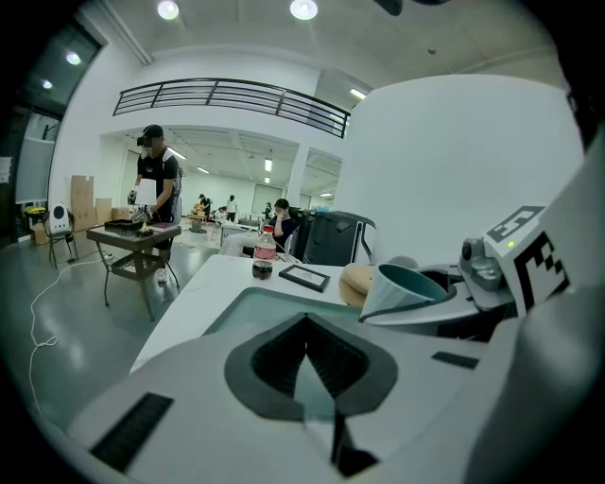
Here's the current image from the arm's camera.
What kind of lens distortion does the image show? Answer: Wide-angle fisheye distortion with dark corners
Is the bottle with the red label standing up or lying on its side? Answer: The bottle is standing upright.
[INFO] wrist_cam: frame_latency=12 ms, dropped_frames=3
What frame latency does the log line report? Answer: 12 ms
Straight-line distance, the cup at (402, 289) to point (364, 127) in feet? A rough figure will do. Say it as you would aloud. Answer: Ten feet.
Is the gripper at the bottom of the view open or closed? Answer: Closed, with its tips together
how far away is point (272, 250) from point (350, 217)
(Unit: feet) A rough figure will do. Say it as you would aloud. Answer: Four feet.
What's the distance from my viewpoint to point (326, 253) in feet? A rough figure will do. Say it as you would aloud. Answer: Four feet.
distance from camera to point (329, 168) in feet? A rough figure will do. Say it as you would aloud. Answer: Twelve feet.
